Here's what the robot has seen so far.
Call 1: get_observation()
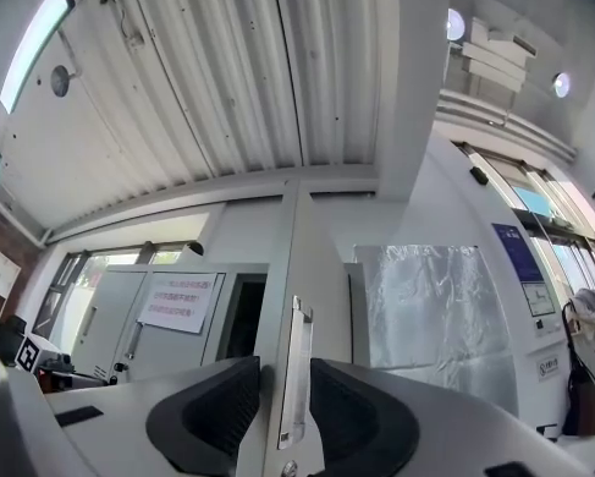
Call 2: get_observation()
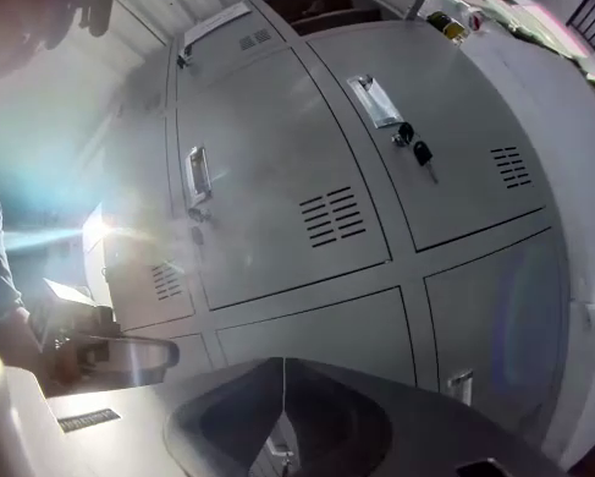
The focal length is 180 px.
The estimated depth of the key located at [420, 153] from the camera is 0.2 m.
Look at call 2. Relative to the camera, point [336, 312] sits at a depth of 0.2 m.
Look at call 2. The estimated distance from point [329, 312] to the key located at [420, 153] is 0.2 m.
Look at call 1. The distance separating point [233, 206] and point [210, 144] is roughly 0.5 m.
